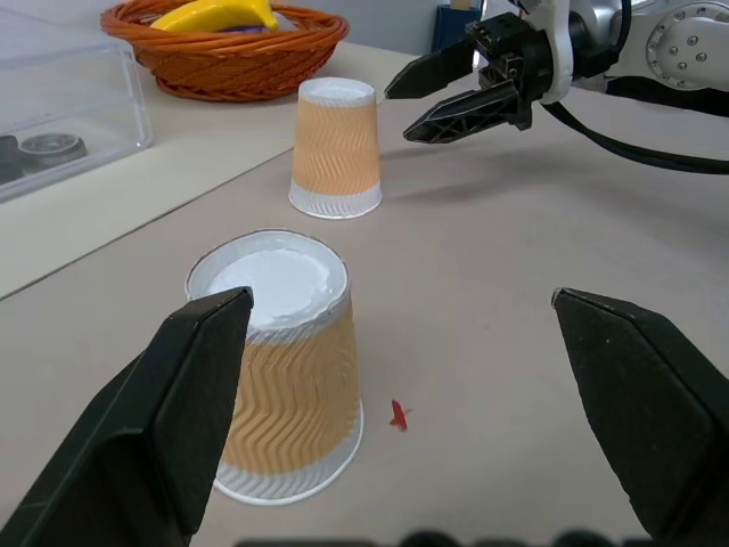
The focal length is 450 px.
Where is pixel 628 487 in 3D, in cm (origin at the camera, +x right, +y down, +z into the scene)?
(4.4, 3.6, 7.5)

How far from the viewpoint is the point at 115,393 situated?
0.063 m

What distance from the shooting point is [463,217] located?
0.343m

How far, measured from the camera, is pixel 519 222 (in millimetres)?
338

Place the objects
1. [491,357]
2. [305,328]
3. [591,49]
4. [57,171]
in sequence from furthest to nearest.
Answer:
1. [57,171]
2. [591,49]
3. [491,357]
4. [305,328]

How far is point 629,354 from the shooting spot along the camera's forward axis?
0.244 feet

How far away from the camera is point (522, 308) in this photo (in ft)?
0.866

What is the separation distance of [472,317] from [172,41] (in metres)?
0.400

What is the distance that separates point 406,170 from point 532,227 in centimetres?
12.4

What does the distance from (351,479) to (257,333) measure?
8.2cm

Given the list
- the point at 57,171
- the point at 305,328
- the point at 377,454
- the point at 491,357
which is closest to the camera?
the point at 305,328

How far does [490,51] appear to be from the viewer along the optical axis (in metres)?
0.310

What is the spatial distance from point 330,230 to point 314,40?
0.916 ft

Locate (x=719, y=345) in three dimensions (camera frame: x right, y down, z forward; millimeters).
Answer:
(194, 39, 243)

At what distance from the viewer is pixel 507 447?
19.3 centimetres

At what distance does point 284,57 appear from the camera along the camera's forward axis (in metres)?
0.478

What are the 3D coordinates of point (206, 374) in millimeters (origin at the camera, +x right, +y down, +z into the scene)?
(-26, 17, 75)

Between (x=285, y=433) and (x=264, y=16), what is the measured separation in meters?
0.469

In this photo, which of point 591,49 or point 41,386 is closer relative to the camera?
point 41,386

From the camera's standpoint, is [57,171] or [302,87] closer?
[302,87]

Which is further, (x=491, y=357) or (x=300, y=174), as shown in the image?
(x=300, y=174)

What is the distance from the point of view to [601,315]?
82 mm

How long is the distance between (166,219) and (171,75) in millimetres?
248
